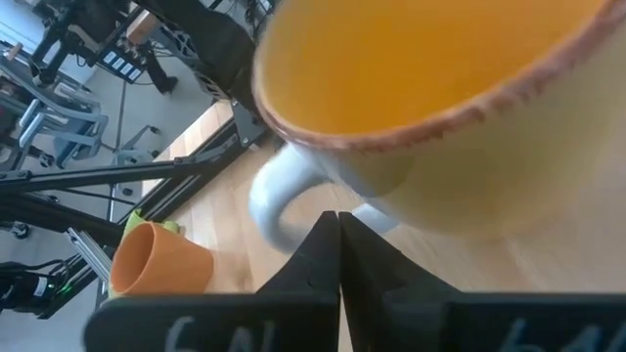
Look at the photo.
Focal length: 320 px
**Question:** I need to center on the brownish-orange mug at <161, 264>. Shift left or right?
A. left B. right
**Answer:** A

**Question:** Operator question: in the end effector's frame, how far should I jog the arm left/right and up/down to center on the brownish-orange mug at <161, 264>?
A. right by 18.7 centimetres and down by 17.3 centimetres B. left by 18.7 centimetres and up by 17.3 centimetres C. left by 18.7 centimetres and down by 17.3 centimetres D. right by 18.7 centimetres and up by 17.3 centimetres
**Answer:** C

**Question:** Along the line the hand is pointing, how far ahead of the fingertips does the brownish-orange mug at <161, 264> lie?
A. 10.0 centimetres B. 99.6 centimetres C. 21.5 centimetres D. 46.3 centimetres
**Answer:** C

